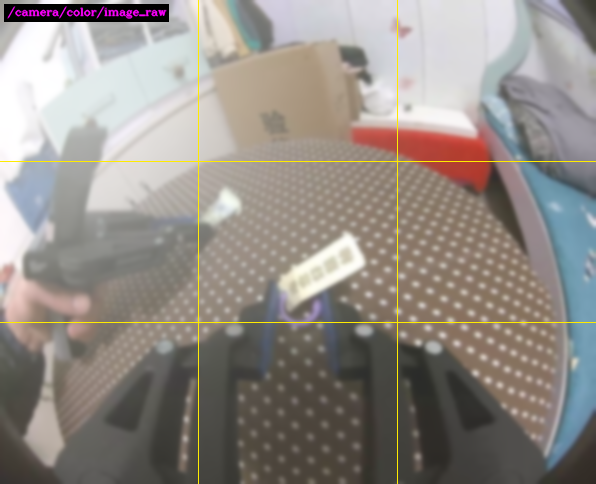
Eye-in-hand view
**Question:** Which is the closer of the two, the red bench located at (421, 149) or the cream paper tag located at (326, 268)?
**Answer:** cream paper tag

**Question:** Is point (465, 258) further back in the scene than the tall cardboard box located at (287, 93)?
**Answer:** No.

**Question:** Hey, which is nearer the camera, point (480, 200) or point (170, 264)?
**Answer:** point (170, 264)

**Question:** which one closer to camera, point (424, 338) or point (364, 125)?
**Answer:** point (424, 338)

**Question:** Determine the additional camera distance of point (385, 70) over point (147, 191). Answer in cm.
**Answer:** 41.9

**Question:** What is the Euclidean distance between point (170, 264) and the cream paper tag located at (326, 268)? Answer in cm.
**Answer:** 17.3

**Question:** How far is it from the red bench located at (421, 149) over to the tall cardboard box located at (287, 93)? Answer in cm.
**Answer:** 74.1

